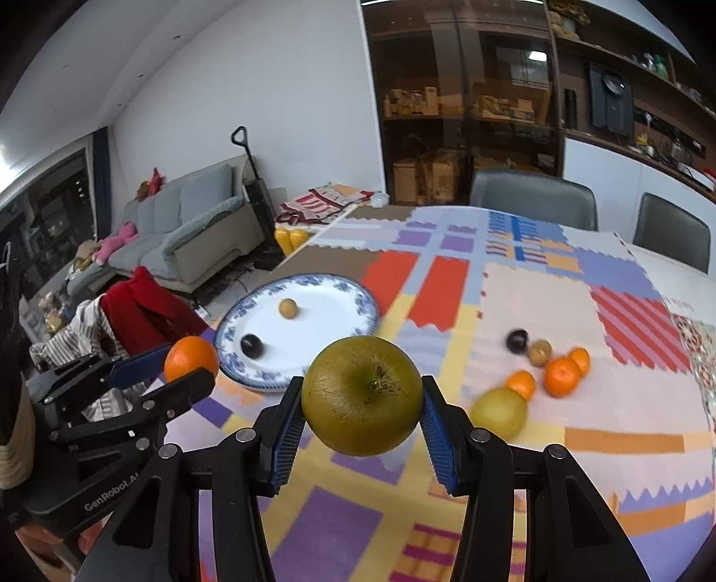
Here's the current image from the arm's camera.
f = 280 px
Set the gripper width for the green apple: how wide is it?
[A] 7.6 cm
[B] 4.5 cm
B
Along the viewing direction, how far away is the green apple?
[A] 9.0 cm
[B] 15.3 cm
A
